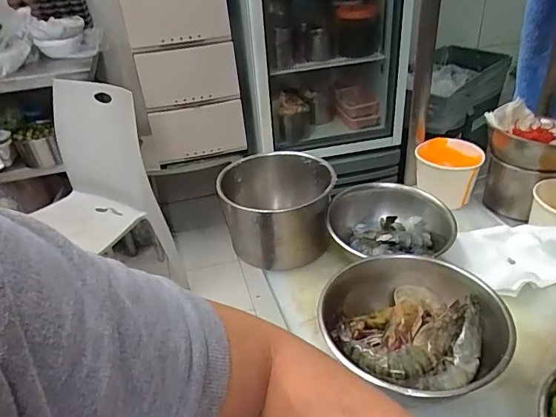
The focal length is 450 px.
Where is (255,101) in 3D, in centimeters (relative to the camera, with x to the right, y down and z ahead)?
(-11.3, -53.7, 225.3)

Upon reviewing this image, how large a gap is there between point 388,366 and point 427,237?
0.206 meters

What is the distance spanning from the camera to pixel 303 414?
239mm

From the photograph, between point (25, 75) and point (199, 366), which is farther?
point (25, 75)

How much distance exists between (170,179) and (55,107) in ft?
1.813

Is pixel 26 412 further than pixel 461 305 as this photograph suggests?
No

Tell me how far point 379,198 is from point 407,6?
123.6cm

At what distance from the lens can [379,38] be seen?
1806 mm

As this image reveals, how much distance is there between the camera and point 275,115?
5.900ft

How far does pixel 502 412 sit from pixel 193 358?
1.123 feet

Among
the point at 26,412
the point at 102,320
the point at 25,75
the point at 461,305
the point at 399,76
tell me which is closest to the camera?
the point at 26,412

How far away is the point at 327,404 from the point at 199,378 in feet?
0.253

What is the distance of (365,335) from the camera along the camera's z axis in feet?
1.442

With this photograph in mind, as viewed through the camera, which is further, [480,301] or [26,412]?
[480,301]

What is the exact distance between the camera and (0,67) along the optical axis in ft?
4.453

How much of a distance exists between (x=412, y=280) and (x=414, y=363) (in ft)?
0.373

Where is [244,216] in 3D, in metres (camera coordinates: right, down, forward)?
(-0.040, 0.009, 0.528)

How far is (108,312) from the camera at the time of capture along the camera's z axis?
0.174 m

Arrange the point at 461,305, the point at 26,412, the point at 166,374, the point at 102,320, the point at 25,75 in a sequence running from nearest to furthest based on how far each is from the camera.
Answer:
the point at 26,412 < the point at 102,320 < the point at 166,374 < the point at 461,305 < the point at 25,75

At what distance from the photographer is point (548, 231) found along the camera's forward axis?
1.773 feet

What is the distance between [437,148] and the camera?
0.685 m

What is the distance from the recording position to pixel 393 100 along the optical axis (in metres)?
1.848

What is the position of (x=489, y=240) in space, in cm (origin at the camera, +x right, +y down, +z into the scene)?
(27.5, 4.1, 58.3)
